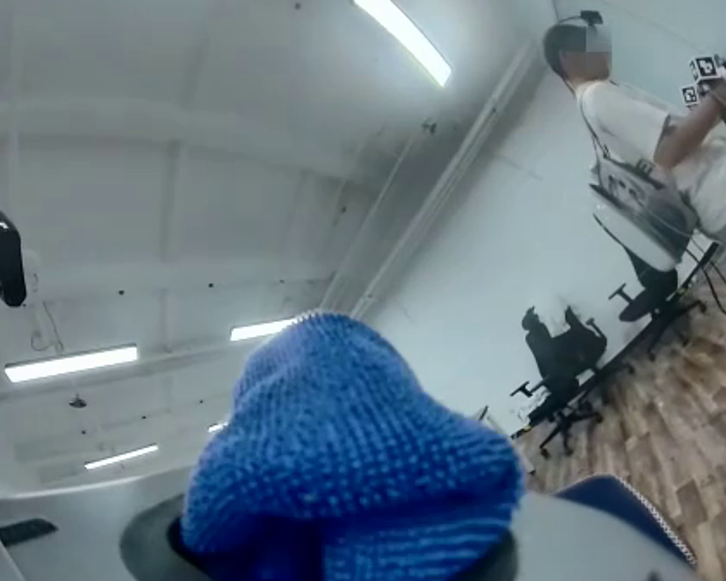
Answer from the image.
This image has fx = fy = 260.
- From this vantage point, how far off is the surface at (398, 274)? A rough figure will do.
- It's 4.15 m away.
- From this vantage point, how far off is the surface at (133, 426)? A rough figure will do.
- It's 3.06 m away.
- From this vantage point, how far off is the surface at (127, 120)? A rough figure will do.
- It's 1.44 m away.
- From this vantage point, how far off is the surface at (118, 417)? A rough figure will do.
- It's 2.76 m away.
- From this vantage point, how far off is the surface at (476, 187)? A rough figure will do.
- It's 3.34 m away.
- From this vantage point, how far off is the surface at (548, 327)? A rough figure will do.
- It's 2.77 m away.
